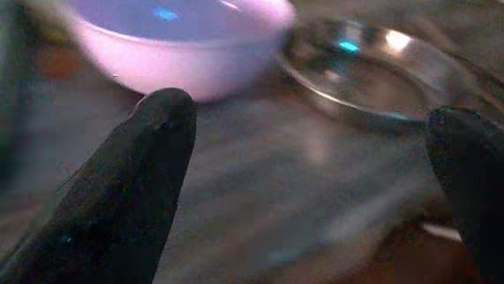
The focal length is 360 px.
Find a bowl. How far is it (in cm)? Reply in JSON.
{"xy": [224, 46], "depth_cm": 19.7}
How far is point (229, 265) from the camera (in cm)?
15.8
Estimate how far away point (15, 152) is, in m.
0.183
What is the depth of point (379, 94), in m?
0.283
